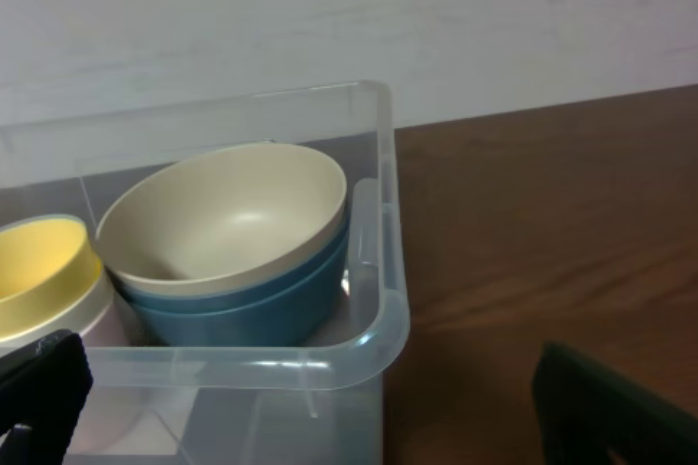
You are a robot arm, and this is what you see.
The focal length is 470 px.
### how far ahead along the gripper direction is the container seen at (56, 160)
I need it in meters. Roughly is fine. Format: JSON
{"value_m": 0.34}

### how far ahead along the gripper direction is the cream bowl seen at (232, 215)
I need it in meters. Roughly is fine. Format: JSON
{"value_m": 0.27}

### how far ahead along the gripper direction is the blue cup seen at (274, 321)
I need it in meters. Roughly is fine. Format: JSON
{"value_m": 0.14}

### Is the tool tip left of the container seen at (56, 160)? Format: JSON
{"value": false}

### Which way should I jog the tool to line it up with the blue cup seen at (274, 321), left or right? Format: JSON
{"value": "left"}

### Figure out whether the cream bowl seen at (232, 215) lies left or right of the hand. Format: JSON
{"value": "left"}

